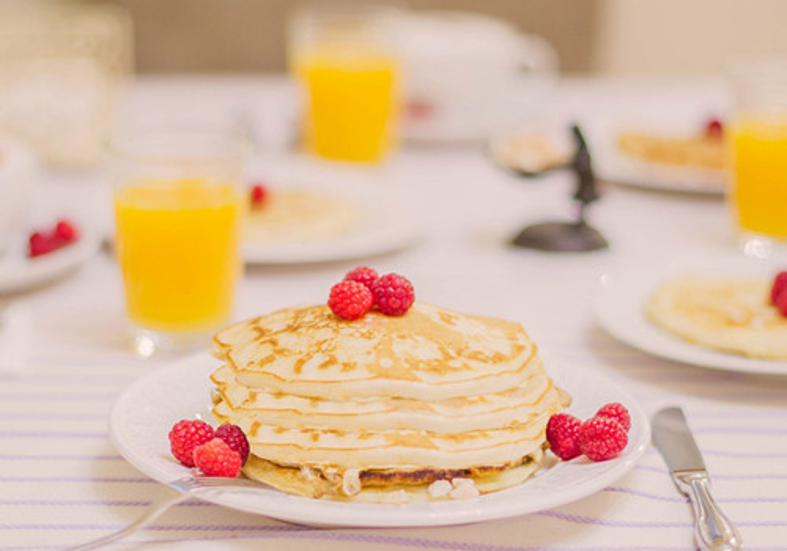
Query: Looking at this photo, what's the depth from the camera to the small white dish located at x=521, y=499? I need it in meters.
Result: 0.668 meters
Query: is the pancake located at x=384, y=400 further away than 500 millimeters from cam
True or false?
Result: true
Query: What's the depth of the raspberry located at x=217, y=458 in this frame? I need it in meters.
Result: 0.683 meters
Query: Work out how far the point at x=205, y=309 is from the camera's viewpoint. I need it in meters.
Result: 0.909 meters
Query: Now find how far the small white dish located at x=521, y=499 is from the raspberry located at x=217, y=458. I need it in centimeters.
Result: 12.5 centimeters
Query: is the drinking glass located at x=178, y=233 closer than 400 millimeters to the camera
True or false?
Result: false
